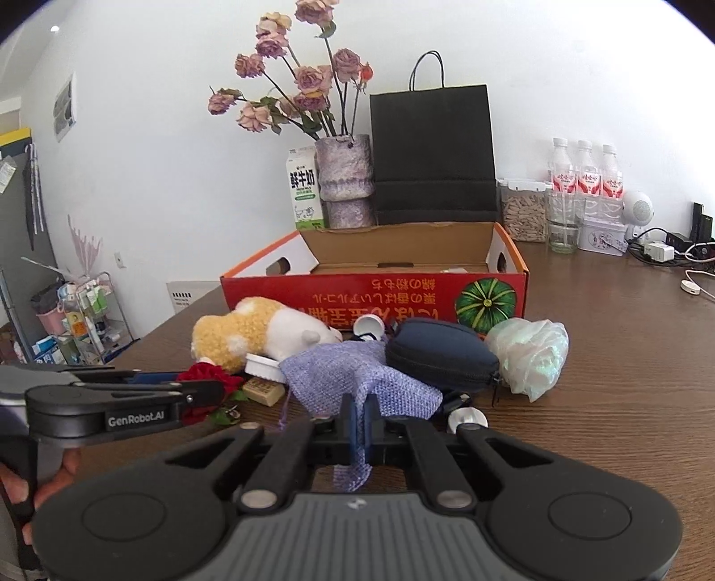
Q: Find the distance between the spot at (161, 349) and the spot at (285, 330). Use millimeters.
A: 219 millimeters
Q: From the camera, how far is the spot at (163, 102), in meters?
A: 0.842 meters
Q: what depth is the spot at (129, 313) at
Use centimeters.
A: 148.3 centimeters
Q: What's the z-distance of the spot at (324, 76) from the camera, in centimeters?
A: 51.3 centimeters
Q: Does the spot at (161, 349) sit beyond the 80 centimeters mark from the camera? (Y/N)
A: N
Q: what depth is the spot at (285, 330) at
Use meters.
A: 0.289 meters
